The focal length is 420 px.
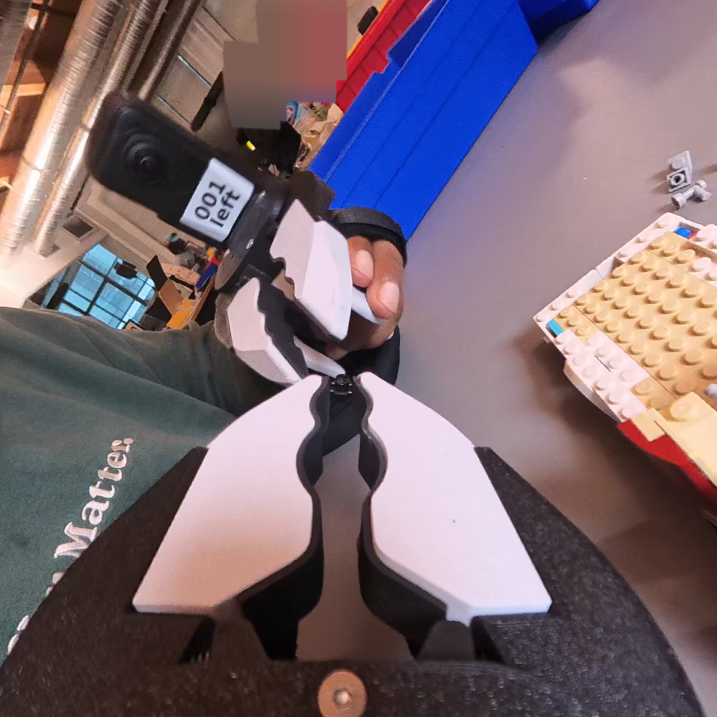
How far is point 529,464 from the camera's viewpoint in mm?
179

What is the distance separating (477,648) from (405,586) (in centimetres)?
1.3

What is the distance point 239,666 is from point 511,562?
4.5 centimetres

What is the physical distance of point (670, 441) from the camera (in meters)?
0.091

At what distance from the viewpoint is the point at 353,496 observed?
26.0 centimetres

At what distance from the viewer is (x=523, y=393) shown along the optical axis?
0.208 metres

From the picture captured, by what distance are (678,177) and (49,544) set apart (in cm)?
36.7

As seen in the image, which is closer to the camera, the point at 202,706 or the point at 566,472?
the point at 202,706

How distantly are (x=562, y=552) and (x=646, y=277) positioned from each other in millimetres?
143

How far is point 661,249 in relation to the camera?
0.576 ft

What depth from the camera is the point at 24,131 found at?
4777 mm

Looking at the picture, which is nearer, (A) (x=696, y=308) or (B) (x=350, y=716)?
(B) (x=350, y=716)

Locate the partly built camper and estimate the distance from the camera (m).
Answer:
(685, 340), 0.144 m

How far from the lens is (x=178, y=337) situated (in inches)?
17.44

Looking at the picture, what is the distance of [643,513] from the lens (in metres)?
0.137

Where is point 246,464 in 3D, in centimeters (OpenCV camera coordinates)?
(-2.5, 2.4, 8.8)

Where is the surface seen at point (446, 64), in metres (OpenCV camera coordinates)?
(0.080, -0.267, 0.428)

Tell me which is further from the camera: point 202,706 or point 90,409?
point 90,409
